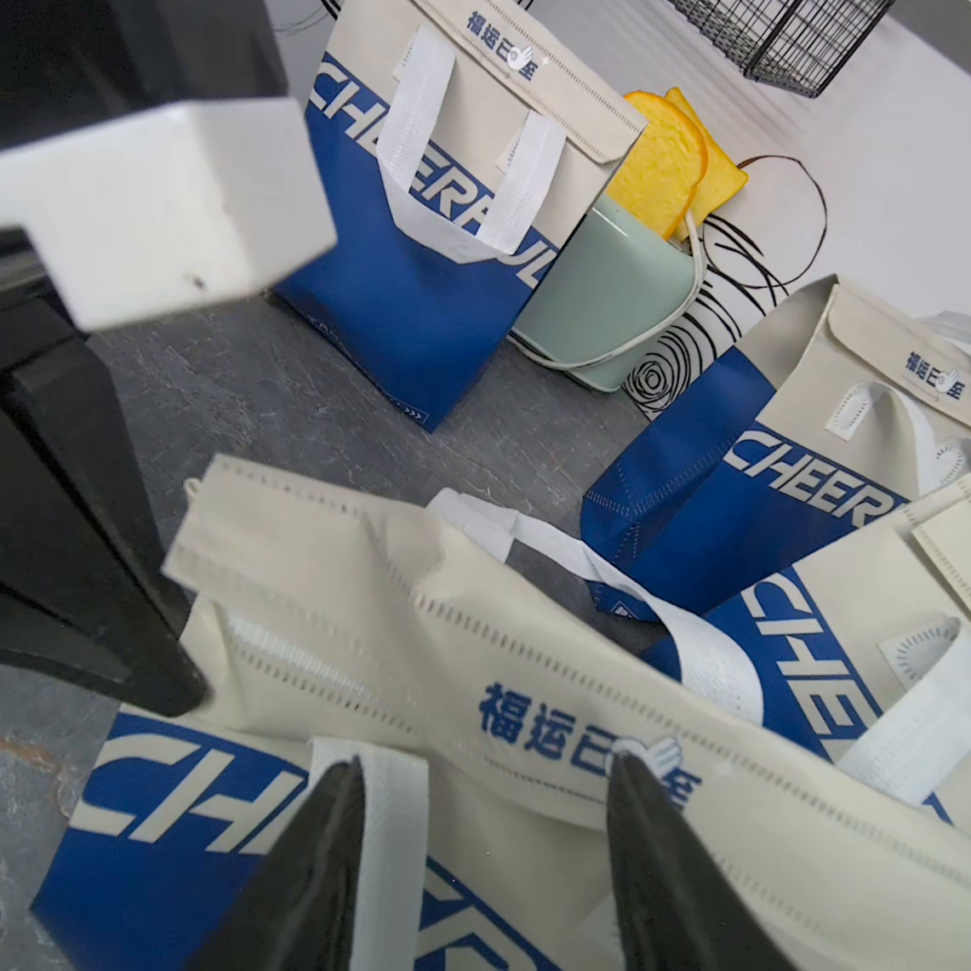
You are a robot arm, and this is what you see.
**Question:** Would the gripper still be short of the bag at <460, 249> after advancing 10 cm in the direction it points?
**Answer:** Yes

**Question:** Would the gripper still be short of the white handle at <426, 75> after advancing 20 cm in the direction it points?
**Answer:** Yes

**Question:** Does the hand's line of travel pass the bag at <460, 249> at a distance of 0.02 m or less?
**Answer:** No

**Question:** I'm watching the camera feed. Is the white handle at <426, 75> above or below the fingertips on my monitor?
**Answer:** Above

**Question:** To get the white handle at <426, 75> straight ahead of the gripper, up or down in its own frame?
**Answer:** Up

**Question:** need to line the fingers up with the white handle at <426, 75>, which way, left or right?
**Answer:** Left

